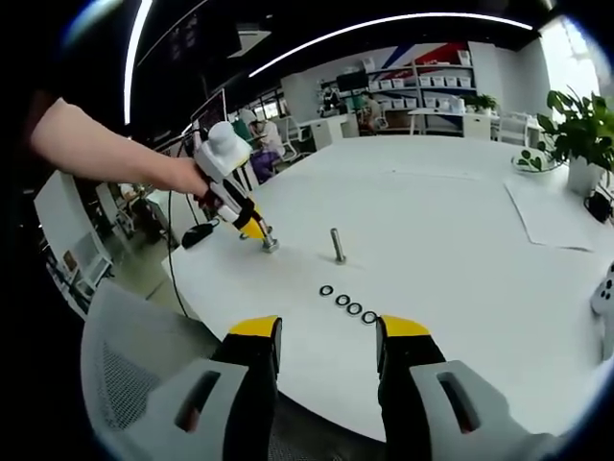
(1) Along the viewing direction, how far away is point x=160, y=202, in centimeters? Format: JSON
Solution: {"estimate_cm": 159.0}
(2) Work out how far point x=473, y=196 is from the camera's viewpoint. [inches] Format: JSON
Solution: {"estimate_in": 14.3}
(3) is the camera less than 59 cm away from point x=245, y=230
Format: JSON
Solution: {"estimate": true}
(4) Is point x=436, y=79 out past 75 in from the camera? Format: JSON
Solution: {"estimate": true}
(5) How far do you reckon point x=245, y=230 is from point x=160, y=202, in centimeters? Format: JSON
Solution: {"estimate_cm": 201.2}
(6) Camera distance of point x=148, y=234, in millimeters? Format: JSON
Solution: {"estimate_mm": 2817}
